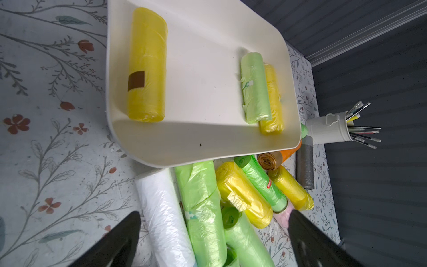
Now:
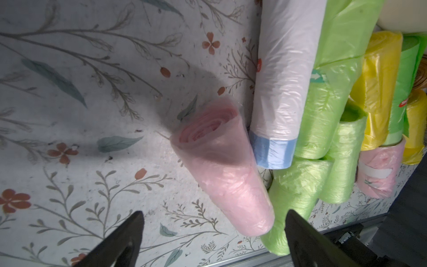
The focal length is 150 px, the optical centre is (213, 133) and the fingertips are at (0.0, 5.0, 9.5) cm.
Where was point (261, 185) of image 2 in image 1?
out of view
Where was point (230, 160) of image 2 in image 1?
out of view
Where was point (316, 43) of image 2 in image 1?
[175, 203]
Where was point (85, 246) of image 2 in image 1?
out of view
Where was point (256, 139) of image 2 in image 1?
out of view
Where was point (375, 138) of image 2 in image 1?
[264, 216]
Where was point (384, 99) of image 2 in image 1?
[248, 197]
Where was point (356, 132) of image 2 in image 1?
[243, 227]
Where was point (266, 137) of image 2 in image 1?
out of view
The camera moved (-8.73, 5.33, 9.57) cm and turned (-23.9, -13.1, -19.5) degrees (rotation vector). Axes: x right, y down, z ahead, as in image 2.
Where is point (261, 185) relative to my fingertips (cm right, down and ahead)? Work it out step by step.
Same point in image 1: out of view, so can't triangulate
Depth by eye ≈ 14.0 cm
Right of the camera ≈ 4.6 cm
Down from the camera ≈ 4.5 cm
From the fingertips = (right, down, depth) - fingertips = (4.6, 4.5, 14.0) - (0.0, 5.0, 9.5) = (4.6, -0.5, 4.5) cm
Between the fingers? no
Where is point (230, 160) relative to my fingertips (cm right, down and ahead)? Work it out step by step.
Same point in image 1: out of view, so can't triangulate
Depth by eye ≈ 11.0 cm
Right of the camera = (x - centre x) * depth / focal length = (230 - 213) * 11.0 / 150 = 1.2 cm
Down from the camera = (y - centre y) * depth / focal length = (160 - 133) * 11.0 / 150 = 2.0 cm
From the fingertips = (right, down, depth) - fingertips = (1.2, 2.0, 11.0) - (0.0, 5.0, 9.5) = (1.2, -3.0, 1.5) cm
Between the fingers? no
